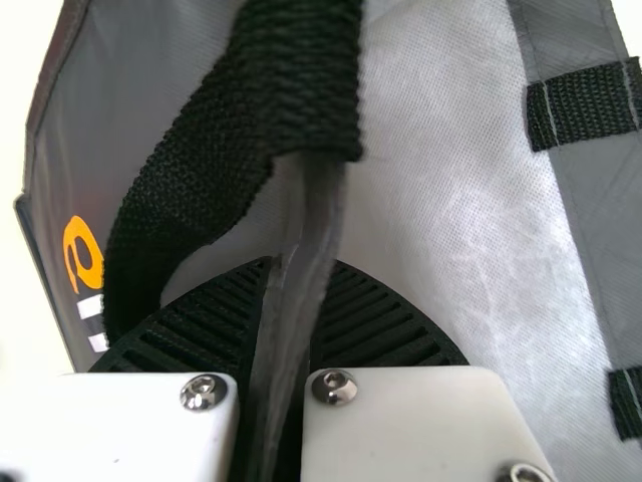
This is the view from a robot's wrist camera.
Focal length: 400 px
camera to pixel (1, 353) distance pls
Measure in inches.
It's 13.1 in away.
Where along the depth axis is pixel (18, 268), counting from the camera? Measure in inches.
Close to 13.6 in.
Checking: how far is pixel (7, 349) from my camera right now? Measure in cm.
33.4 cm or so.
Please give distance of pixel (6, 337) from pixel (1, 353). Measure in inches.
My estimate is 0.5 in.
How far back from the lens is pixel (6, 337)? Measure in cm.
Roughly 33.5 cm from the viewpoint.
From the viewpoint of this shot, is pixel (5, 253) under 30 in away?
Yep
